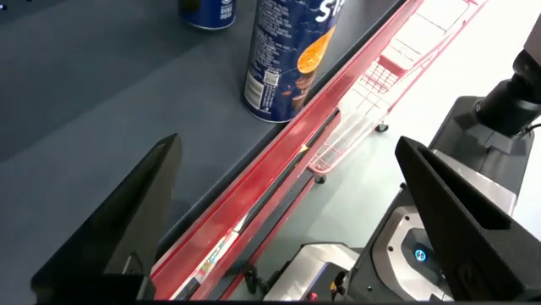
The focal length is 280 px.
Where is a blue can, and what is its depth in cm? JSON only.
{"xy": [287, 58], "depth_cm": 21.7}
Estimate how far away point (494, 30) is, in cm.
240.9
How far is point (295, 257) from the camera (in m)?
0.964
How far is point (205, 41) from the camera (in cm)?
32.4
